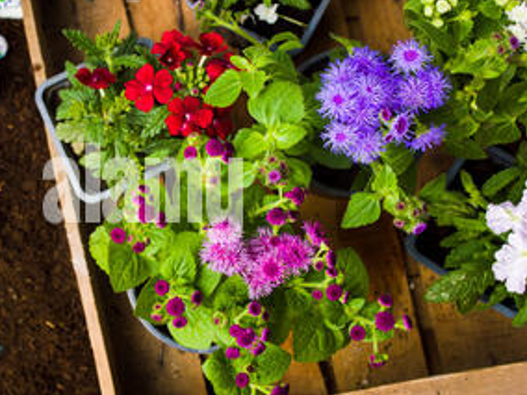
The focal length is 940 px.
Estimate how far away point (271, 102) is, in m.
0.521
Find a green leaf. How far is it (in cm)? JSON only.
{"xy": [320, 332], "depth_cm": 53.6}
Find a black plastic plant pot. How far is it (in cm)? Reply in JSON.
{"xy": [437, 234], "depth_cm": 61.1}
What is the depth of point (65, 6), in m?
0.662
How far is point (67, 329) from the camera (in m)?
0.795
